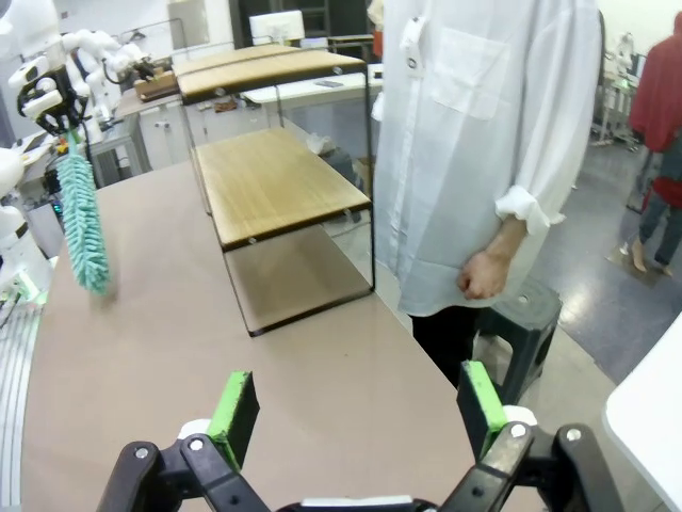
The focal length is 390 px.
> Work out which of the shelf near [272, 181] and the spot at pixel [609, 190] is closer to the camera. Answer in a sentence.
In the comparison between the shelf near [272, 181] and the spot at pixel [609, 190], the closer to the camera is the shelf near [272, 181].
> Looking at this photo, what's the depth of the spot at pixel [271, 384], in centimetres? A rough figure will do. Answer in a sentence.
In camera coordinates, the spot at pixel [271, 384] has a depth of 48 cm.
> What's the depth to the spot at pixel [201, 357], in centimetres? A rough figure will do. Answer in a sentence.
The distance from the camera to the spot at pixel [201, 357] is 51 cm.
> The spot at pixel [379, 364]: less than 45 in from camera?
Yes
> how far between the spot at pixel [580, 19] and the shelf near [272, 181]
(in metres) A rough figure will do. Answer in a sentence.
The real-world distance between the spot at pixel [580, 19] and the shelf near [272, 181] is approximately 0.51 m.
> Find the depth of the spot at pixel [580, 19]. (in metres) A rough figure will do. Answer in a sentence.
Looking through the camera, the spot at pixel [580, 19] is about 0.37 m away.
